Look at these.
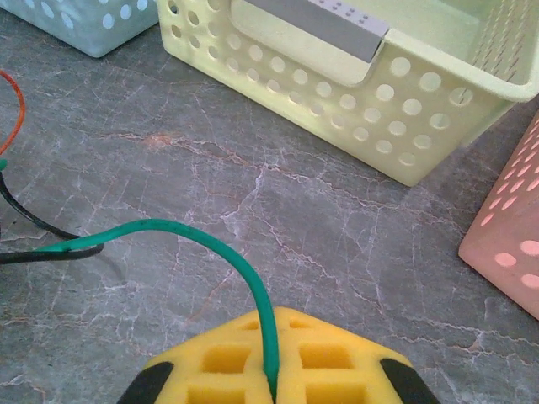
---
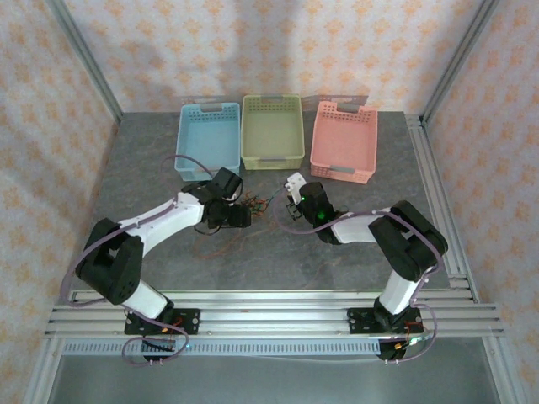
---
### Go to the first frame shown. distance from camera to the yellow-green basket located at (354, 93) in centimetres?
16.8 cm

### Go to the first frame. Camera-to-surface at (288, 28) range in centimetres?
26.5 cm

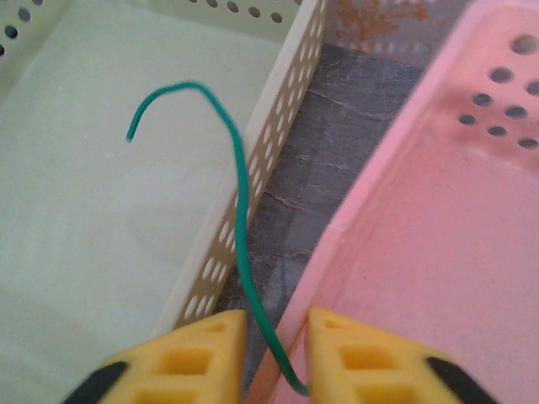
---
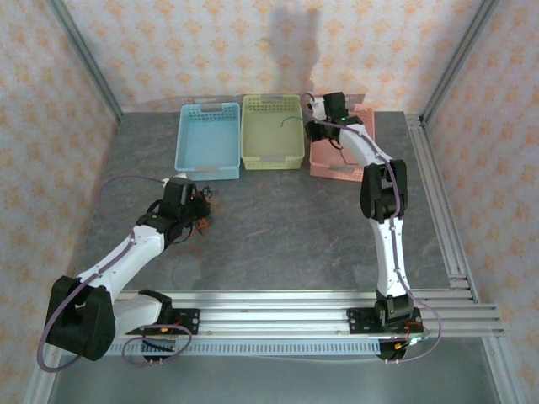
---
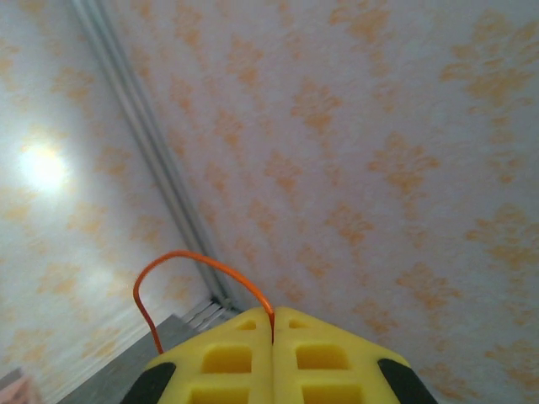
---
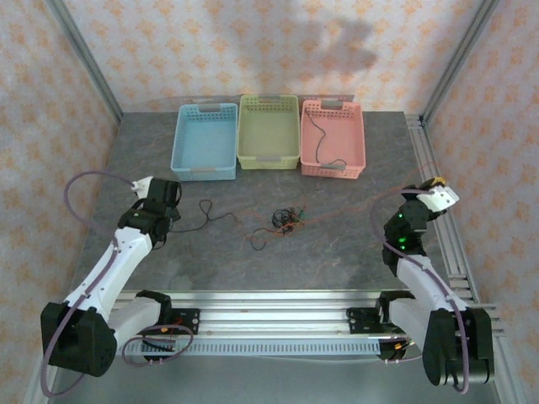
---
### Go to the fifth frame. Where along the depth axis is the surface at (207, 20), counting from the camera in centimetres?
34.2 cm

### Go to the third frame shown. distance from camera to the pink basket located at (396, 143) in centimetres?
9.4 cm

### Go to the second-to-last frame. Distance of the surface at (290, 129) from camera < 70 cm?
Yes

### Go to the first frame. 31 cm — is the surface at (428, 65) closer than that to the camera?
Yes

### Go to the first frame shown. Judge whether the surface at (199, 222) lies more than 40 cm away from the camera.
No

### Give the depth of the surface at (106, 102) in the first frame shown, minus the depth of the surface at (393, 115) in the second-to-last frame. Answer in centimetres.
-5.7 cm

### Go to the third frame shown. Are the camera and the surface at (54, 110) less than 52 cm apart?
Yes

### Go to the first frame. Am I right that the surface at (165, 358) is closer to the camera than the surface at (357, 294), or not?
Yes

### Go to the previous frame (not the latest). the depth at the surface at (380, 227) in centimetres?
31.1 cm

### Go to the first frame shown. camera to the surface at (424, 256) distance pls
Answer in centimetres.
17.9 cm

